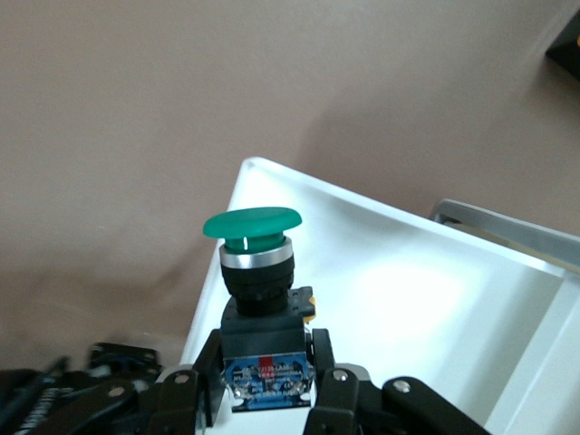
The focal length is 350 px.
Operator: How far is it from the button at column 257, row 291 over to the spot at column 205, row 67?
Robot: 8.5 inches.
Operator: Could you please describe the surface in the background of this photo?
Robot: A plain, smooth beige-brown surface
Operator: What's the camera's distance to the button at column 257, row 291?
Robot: 5.3 inches.
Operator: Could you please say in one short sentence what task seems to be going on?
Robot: The gripper seems to be holding or handling a green push button over a white tray.
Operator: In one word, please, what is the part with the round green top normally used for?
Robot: Pressing
